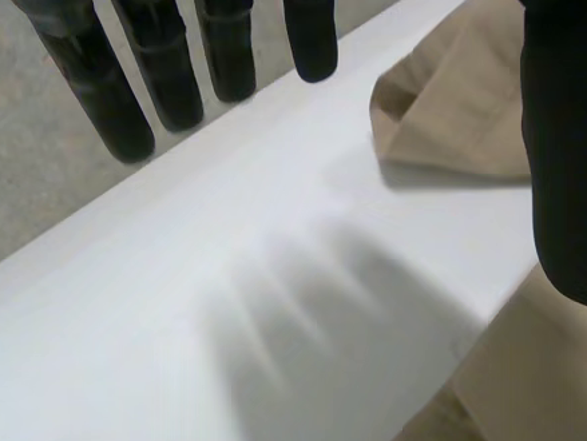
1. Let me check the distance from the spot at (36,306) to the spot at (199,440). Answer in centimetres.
27.7
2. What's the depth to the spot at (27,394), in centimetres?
30.7
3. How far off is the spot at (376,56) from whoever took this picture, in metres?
0.537
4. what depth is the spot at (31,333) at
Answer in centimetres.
37.9
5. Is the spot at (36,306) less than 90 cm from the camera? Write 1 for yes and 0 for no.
1
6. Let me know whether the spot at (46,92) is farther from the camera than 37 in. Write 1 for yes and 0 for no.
0
